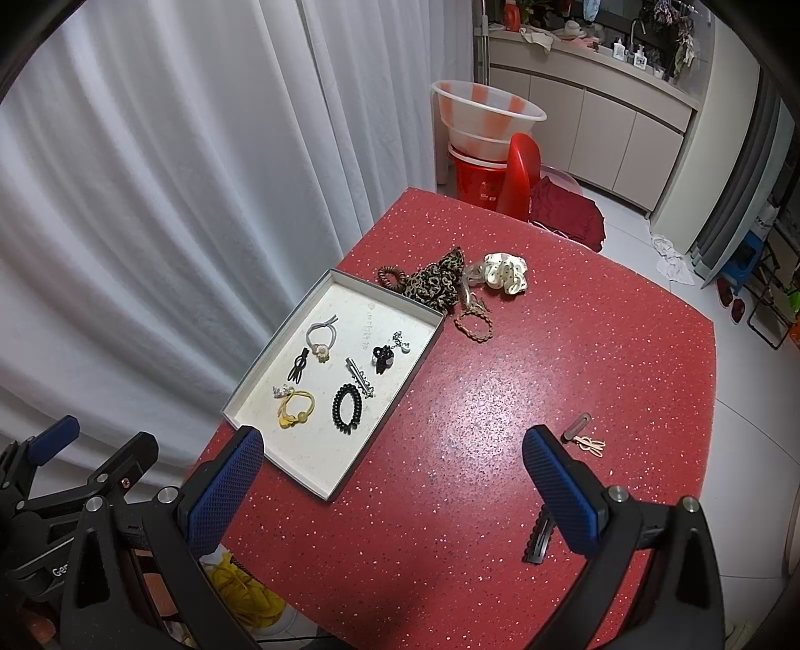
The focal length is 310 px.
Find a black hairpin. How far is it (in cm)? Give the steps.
Location: (295, 373)
Endpoints: (293, 380), (306, 347)
Span in pixels = sqrt((306 - 293)**2 + (380 - 347)**2) = 35 px
Physical span ~ 5.3 cm
Depth = focal length * physical span / span in pixels = 310 * 5.3 / 35 = 46.9 cm
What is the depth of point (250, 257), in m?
0.568
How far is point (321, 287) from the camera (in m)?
0.494
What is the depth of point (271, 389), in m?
0.437
